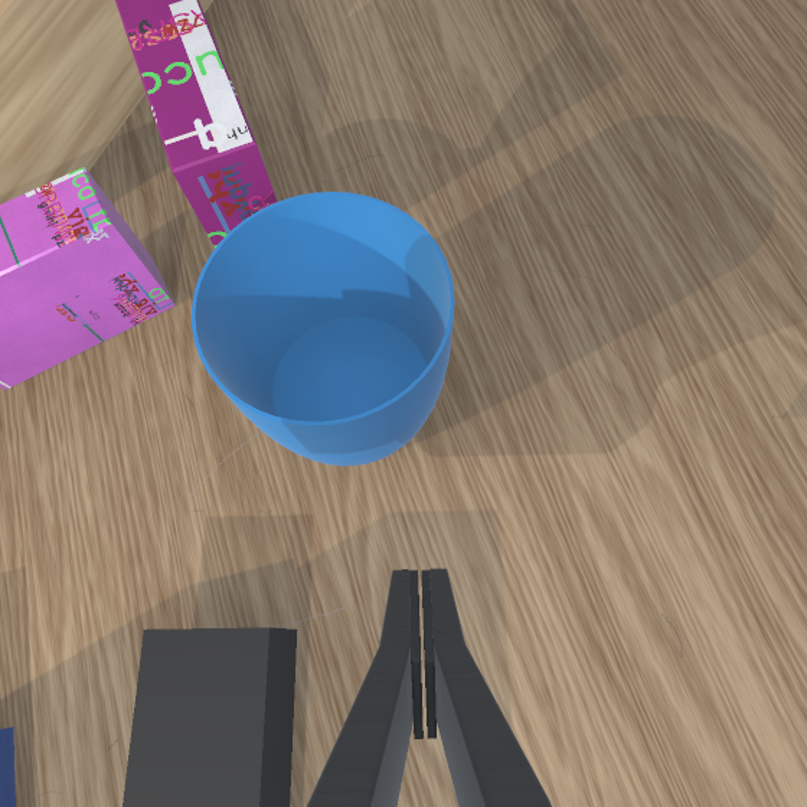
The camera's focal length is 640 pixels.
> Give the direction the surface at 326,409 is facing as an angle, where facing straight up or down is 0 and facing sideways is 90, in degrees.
approx. 0°
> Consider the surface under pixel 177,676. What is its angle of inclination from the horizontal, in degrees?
approx. 0°
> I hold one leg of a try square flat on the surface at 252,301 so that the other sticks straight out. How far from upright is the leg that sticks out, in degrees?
approx. 86°
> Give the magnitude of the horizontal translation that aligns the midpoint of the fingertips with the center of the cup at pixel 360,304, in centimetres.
approx. 8.8 cm
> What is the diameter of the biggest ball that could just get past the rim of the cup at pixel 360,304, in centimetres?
approx. 7.4 cm
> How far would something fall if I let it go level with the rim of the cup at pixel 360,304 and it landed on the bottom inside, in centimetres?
approx. 6.7 cm
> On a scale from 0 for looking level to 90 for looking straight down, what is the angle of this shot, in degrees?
approx. 70°
